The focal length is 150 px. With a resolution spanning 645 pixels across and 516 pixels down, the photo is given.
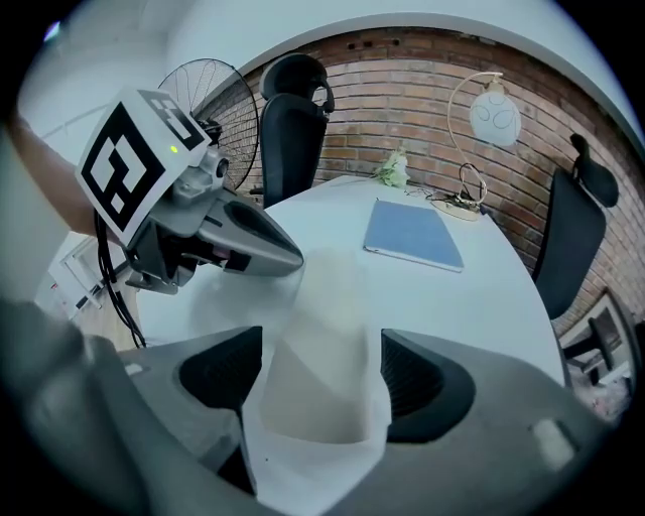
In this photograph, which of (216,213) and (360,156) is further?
(360,156)

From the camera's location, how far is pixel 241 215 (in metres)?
0.141

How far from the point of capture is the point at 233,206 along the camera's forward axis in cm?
12.5

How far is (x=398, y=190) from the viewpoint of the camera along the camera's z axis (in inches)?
18.56

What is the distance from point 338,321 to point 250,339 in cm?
9.0

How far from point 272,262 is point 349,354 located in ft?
0.334

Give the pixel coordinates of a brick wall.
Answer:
[403,91]

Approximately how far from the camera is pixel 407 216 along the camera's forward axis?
29.5cm

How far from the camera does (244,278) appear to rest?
0.182 metres

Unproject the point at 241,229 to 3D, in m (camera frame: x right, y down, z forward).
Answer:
(-0.063, -0.021, 0.112)

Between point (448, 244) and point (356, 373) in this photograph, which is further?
point (448, 244)

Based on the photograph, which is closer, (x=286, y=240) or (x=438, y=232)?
(x=286, y=240)

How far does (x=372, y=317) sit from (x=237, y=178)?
1.541 m

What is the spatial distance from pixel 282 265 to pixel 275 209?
262mm

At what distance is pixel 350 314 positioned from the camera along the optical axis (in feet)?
0.470

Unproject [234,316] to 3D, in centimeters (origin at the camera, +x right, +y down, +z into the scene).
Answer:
(-8.9, 6.3, 14.0)

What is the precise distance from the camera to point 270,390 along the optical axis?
3.62 inches

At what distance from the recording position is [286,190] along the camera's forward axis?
429 mm
